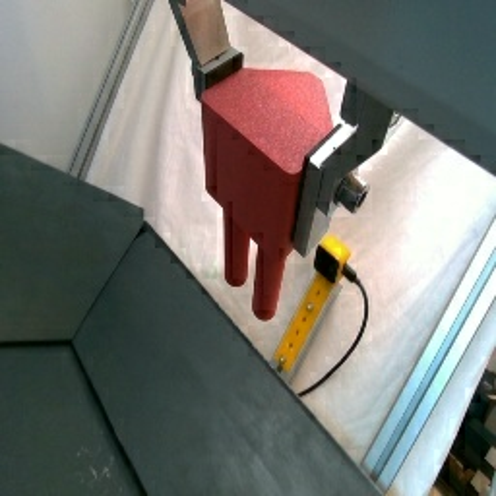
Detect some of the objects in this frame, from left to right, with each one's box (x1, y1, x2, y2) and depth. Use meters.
aluminum profile rail: [68, 0, 155, 180]; 0.895 m
yellow sensor bracket: [271, 234, 351, 380]; 0.453 m
aluminum profile rail: [362, 219, 496, 490]; 0.399 m

